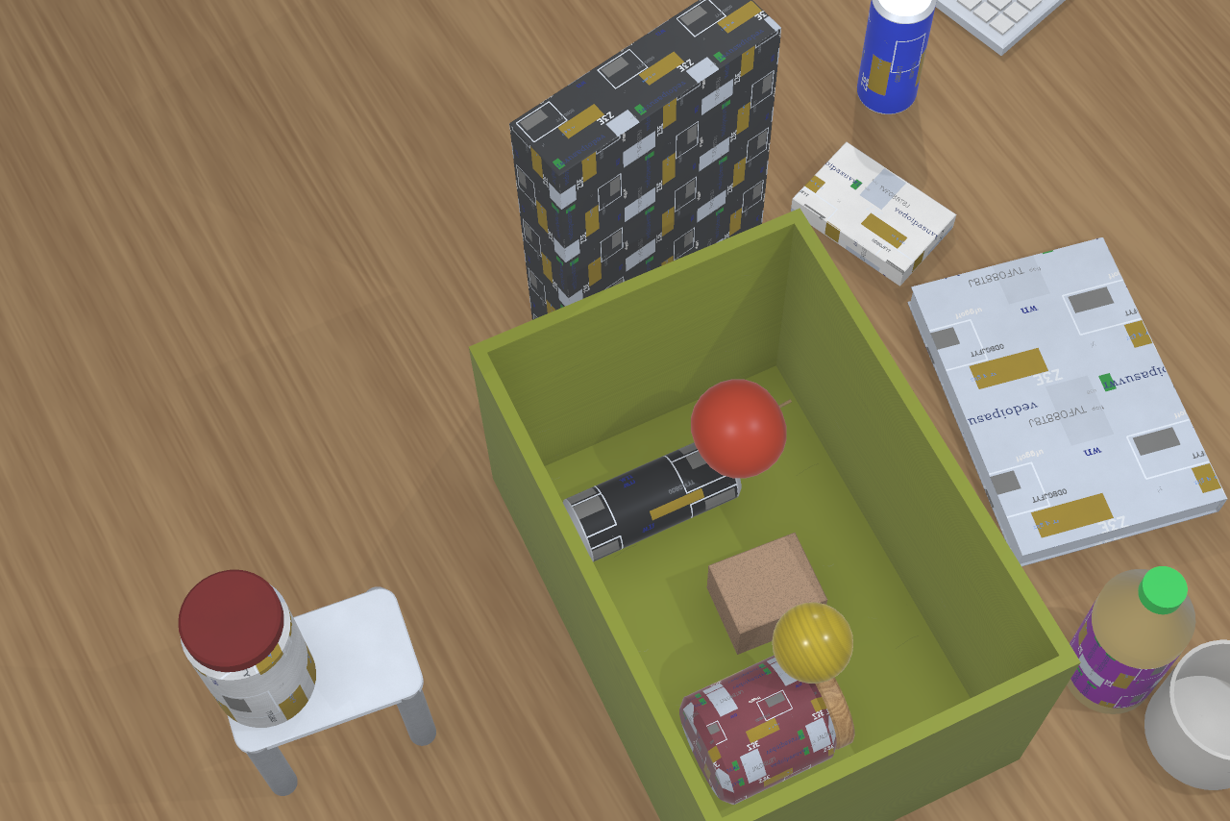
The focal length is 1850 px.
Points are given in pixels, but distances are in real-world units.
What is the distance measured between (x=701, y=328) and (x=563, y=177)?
0.190 m

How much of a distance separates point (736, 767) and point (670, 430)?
12.24 inches

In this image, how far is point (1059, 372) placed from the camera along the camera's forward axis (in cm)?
148.8

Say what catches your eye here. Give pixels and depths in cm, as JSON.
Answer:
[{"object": "ball", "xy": [812, 642], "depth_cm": 127.4}, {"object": "jar", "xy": [247, 648], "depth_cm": 116.7}]

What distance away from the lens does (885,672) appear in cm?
140.1

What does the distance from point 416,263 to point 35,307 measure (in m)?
0.323

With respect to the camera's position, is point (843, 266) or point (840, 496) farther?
point (843, 266)

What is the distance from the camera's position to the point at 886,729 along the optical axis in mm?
1381

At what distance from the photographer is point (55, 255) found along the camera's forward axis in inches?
62.36

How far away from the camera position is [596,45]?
1674mm

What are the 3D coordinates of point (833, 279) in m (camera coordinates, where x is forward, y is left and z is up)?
(1.305, -0.154, 0.092)

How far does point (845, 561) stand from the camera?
4.731 ft

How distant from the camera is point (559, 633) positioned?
4.669 ft

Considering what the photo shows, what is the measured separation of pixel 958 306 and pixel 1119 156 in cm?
22.8

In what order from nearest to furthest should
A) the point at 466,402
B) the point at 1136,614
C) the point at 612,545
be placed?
the point at 1136,614
the point at 612,545
the point at 466,402

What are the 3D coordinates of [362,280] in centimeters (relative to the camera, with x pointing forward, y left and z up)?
(156.7, 21.4, 11.0)

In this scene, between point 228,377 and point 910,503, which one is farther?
point 228,377

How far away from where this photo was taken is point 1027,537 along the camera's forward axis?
1424mm
